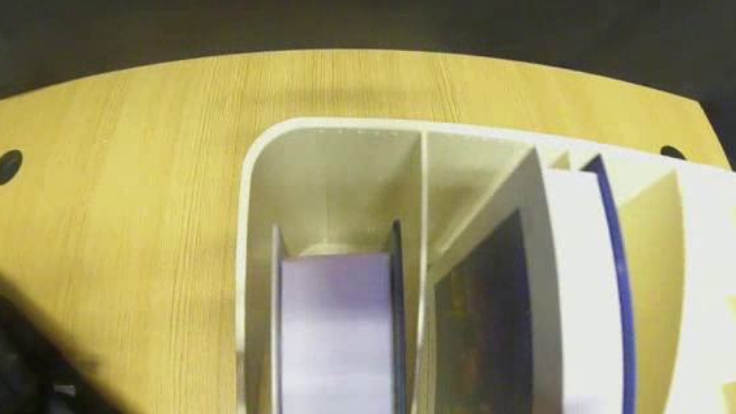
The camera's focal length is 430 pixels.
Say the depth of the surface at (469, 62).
46.1 centimeters.
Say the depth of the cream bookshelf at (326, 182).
24.9 centimeters.
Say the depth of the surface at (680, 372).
18.6 centimeters.
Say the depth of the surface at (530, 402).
13.0 centimeters.
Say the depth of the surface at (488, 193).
25.4 centimeters.
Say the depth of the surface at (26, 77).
39.6 centimeters.
